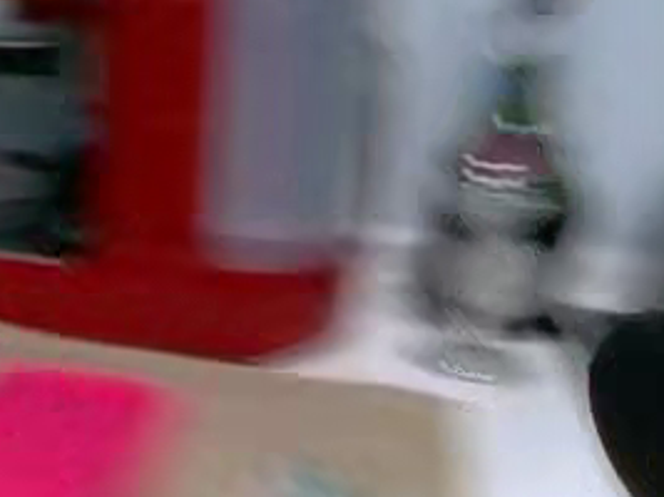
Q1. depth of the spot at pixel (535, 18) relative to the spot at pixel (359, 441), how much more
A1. 20.6 centimetres

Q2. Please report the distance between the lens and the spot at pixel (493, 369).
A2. 54.0 centimetres

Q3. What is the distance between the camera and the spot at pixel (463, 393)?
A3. 50.3 centimetres

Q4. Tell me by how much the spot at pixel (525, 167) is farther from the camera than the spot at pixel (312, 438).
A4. 16.9 centimetres

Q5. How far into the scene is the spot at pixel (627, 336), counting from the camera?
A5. 10.2 centimetres

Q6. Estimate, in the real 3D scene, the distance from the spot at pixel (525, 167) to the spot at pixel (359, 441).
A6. 23.2 centimetres

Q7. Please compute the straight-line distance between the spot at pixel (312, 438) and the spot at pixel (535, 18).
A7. 33.4 centimetres

